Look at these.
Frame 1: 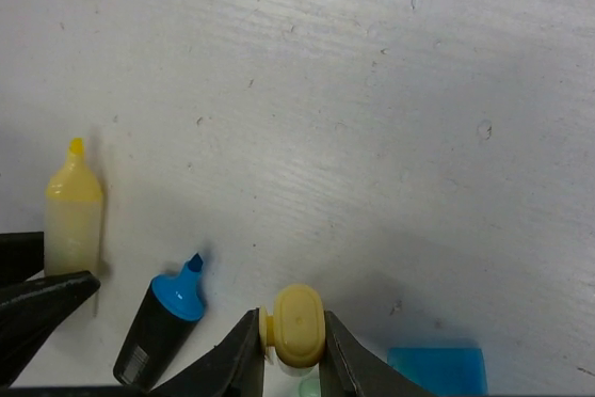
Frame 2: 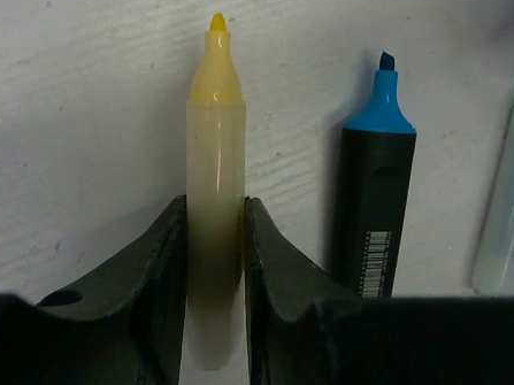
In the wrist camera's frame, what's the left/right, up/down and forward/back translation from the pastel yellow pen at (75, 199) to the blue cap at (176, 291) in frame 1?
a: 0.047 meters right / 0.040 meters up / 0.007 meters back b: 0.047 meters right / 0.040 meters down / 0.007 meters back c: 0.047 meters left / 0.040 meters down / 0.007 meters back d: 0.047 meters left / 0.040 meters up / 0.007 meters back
b
